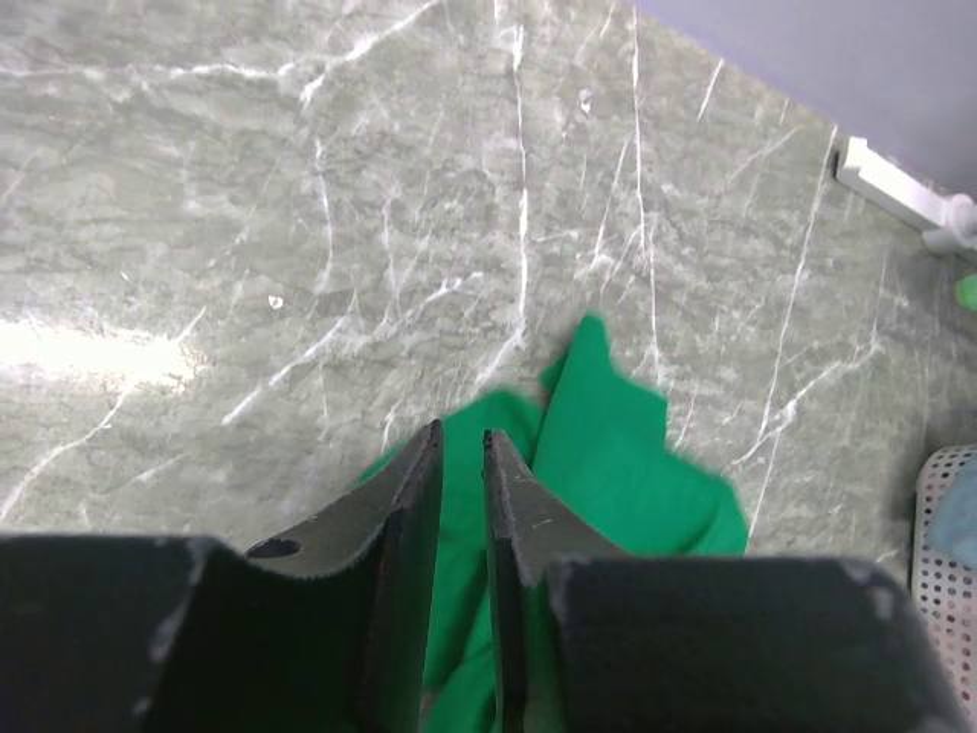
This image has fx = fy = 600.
Measured along the approach axis, the fingertips are short of the green cloth @ <591, 446> by 126 millimetres.
Measured against the claw, the green cloth @ <591, 446> lies right.
